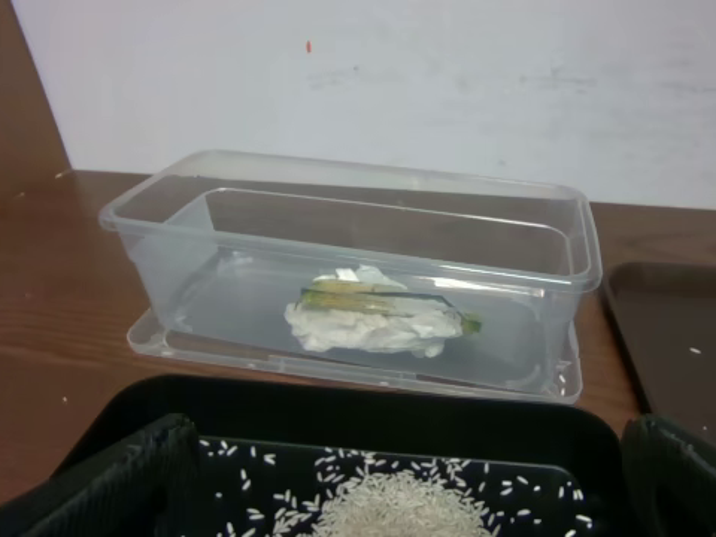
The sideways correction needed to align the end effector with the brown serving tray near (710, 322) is 24.4 centimetres to the right.
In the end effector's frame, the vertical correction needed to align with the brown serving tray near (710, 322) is 13.9 centimetres down.
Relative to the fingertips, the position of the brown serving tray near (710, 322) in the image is higher.
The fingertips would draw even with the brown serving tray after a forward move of 26.2 centimetres.
